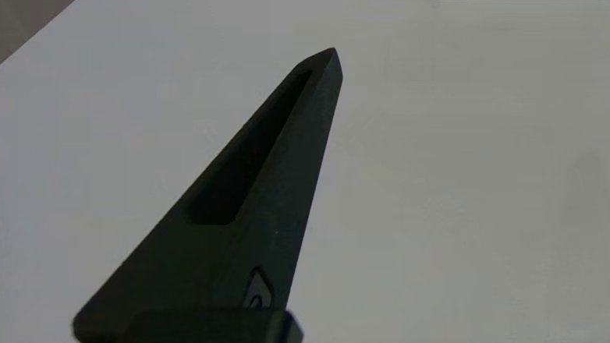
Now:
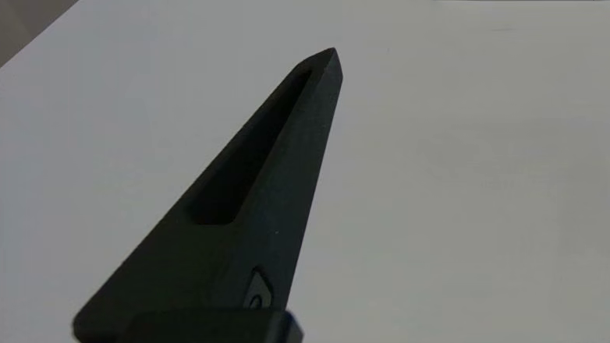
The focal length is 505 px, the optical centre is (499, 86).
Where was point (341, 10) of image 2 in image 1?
[341, 8]
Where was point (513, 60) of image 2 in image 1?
[514, 59]
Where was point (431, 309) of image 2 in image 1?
[432, 311]
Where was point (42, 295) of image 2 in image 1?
[40, 295]
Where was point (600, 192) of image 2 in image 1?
[601, 192]
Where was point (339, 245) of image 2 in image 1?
[339, 246]
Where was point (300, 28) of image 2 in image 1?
[300, 26]
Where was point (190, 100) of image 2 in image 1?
[190, 99]
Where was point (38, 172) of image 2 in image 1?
[36, 172]
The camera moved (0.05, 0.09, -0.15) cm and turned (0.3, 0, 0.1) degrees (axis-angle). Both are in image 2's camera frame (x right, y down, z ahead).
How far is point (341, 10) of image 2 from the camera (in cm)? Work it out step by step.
Same point in image 1: (341, 8)
Lens distortion: small
Corrected for the turn = (341, 8) rotated by (-0.3, 0, -0.1) degrees = (341, 11)
Disparity in y = 11 - 10 = 1 px, too small to triangulate
Depth ~ 32.2 cm
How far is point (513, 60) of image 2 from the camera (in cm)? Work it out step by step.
Same point in image 1: (514, 59)
Lens distortion: small
Corrected for the turn = (514, 59) rotated by (-0.3, 0, -0.1) degrees = (514, 62)
Disparity in y = 62 - 60 = 2 px, too small to triangulate
Depth ~ 29.3 cm
